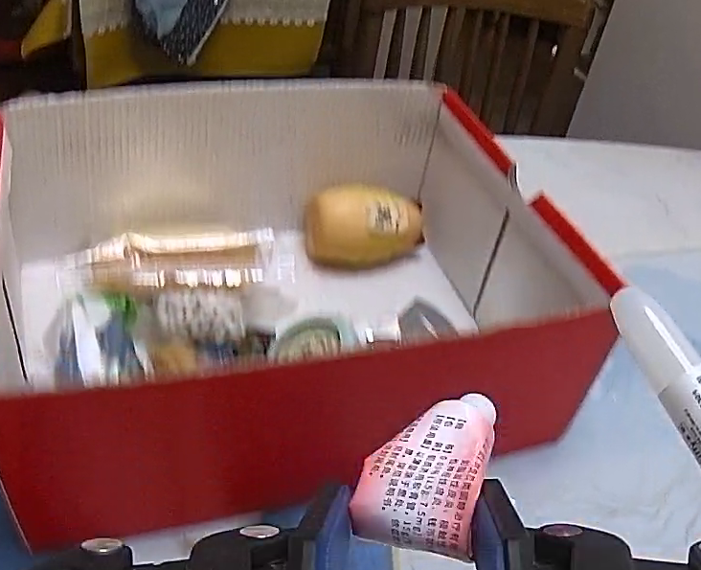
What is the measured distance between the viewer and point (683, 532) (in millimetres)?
341

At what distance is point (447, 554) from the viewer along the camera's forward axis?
14.2 cm

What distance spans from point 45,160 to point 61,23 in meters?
1.638

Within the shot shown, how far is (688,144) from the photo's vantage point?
3.422 ft

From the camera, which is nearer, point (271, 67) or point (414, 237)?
point (414, 237)

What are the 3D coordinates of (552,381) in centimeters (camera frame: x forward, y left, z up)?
(32.5, -9.4, -4.5)

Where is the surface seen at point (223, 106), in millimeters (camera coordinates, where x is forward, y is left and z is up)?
(407, 75, 104)

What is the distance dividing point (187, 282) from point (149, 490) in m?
0.107

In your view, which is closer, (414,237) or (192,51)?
(414,237)

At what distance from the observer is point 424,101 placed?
0.450 m

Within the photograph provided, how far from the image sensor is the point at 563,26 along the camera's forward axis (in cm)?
118.6

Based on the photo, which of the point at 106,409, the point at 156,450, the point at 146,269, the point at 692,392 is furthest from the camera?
the point at 146,269

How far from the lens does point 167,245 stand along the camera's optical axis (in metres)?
0.333

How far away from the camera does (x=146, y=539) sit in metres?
0.297

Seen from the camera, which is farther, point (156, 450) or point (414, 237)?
point (414, 237)

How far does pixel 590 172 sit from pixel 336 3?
1.554 meters

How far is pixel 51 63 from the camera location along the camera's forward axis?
2.197 meters

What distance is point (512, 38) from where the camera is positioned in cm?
124.7

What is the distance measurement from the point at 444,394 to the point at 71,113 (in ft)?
0.833

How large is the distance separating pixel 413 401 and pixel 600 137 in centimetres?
108.6

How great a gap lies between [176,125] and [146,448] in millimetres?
215

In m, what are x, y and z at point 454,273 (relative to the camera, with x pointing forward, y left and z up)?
(0.466, -0.068, 0.008)

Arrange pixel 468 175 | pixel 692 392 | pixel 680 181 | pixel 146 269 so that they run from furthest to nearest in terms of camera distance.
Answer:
pixel 680 181
pixel 468 175
pixel 146 269
pixel 692 392
